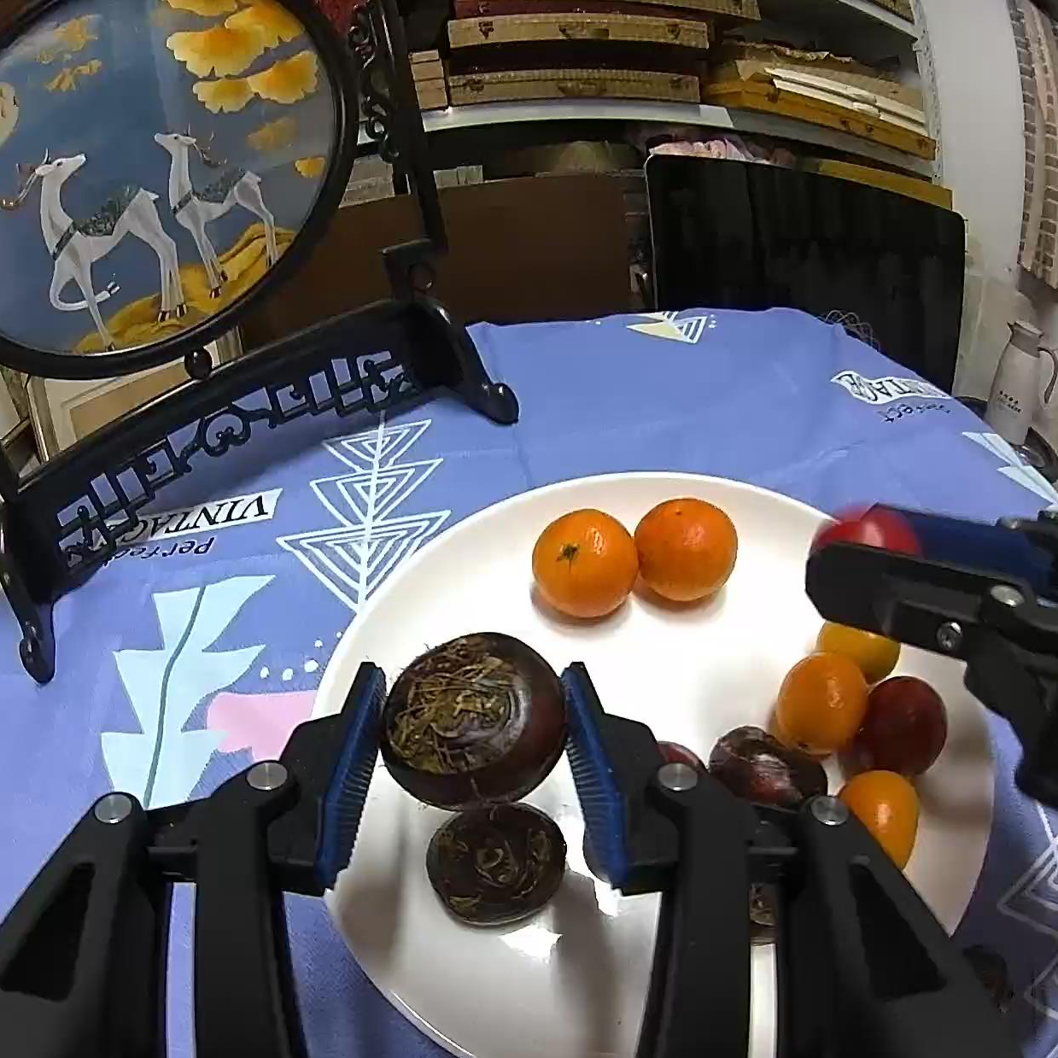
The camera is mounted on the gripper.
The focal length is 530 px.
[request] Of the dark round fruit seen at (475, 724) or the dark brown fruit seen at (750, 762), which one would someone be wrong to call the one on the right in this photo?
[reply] the dark round fruit
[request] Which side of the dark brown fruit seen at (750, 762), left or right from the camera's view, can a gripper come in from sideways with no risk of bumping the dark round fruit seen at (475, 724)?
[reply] right
